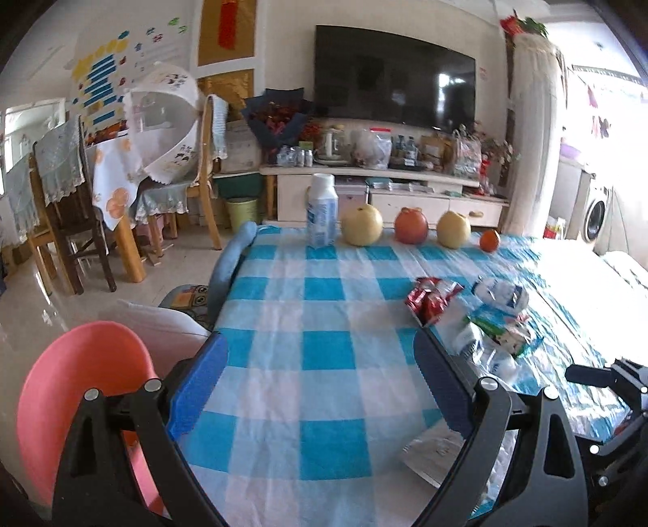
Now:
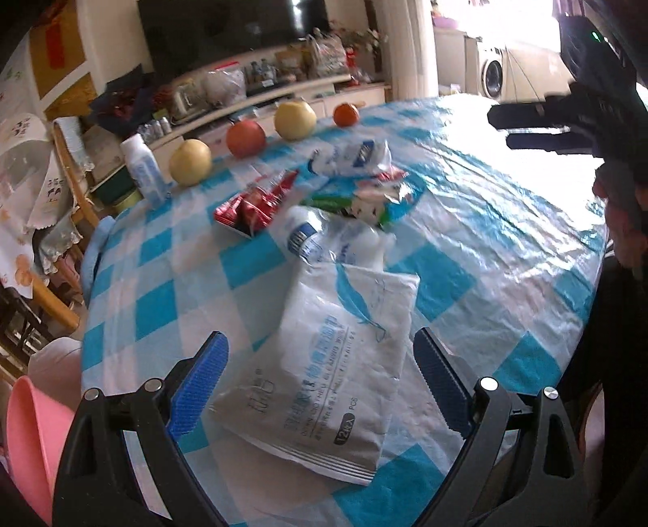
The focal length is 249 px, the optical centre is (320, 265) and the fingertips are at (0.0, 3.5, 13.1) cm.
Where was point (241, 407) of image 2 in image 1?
[430, 451]
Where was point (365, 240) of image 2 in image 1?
[508, 365]
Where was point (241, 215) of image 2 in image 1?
[423, 308]
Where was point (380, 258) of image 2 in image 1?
[511, 379]
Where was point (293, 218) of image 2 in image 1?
[472, 332]
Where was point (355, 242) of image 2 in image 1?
[502, 364]
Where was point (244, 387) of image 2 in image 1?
[439, 438]
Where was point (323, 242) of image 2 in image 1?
[482, 356]
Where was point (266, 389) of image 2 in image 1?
[452, 442]
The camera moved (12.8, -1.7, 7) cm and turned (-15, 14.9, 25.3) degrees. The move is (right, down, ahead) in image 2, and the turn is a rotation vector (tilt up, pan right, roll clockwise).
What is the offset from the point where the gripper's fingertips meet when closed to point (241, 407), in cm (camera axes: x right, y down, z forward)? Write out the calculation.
In image 1: (430, 451)
Lens distortion: too large to triangulate
Estimated depth: about 11.3 cm
Right of the camera: about -4.2 cm
Down from the camera: about 7.6 cm
Offset = (right, down, depth) - fingertips = (-4.2, 7.6, 11.3) - (0.0, 3.5, 13.1) = (-4.2, 4.1, -1.8) cm
Would the fingertips close on that exact spot? no
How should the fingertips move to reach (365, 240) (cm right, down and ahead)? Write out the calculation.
In image 1: (508, 365)
Lens distortion: too large to triangulate
Estimated depth: about 18.7 cm
Right of the camera = (x - centre x) * depth / focal length = (365 - 320) * 18.7 / 249 = 3.4 cm
Down from the camera = (y - centre y) * depth / focal length = (240 - 265) * 18.7 / 249 = -1.9 cm
Offset = (right, down, depth) - fingertips = (3.4, -1.9, 18.7) - (0.0, 3.5, 13.1) = (3.4, -5.4, 5.6) cm
Would the fingertips close on that exact spot? no
